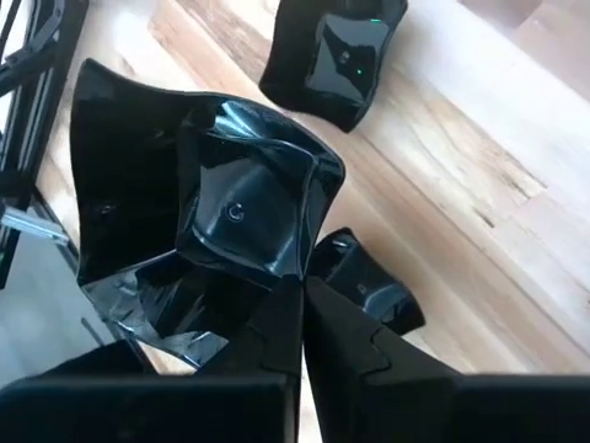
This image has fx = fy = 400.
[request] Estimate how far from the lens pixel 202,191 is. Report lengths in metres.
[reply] 0.115 m
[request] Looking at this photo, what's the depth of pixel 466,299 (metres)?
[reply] 0.280 m
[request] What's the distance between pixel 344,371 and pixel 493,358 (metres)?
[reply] 0.256 m
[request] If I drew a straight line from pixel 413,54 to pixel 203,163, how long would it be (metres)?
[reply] 0.207 m
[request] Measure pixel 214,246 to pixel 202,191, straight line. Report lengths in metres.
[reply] 0.017 m
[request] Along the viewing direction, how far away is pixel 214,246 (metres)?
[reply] 0.118 m
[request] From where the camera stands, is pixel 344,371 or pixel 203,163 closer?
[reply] pixel 344,371
